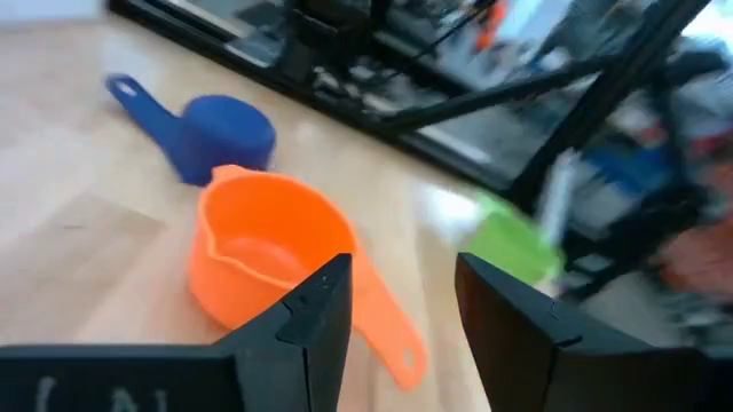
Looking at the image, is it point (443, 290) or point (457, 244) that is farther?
point (457, 244)

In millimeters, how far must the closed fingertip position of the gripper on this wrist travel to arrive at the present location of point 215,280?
105

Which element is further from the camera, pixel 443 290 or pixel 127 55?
pixel 127 55

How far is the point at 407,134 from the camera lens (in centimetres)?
52.8

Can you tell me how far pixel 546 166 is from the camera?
0.513 metres

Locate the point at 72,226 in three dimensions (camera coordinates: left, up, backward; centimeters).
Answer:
(16.1, -0.9, -20.0)

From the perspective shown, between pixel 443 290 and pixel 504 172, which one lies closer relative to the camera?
pixel 443 290

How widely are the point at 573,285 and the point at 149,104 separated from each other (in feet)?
2.160

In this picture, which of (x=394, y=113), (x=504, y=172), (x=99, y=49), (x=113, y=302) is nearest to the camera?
(x=113, y=302)

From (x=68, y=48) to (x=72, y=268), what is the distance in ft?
0.856

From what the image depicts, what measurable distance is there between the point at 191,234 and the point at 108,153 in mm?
89

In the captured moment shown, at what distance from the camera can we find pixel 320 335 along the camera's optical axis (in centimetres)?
6.8

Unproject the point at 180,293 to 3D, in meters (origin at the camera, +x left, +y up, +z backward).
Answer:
(0.102, -0.045, -0.199)

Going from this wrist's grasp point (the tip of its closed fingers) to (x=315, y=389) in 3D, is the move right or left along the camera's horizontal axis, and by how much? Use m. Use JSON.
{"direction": "left", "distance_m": 0.020}

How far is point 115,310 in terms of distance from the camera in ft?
0.578

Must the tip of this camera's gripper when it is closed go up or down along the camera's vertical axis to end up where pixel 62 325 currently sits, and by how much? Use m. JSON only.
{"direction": "down", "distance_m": 0.032}

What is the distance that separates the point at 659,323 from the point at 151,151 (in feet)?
10.355

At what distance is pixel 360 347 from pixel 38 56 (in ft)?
1.136

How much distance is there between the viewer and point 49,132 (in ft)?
0.801

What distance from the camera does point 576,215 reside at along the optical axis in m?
0.597

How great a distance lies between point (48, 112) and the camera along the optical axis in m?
0.258

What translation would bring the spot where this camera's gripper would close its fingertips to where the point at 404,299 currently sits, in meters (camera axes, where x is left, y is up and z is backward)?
(-0.016, -0.048, -0.169)

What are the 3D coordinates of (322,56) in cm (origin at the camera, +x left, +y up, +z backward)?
(5.9, 19.1, -46.3)

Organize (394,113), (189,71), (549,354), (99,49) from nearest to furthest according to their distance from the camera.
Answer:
(549,354)
(99,49)
(189,71)
(394,113)

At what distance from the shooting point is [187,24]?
1.495 ft

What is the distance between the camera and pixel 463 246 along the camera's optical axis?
38.6cm

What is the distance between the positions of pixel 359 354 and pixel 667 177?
58.0 centimetres
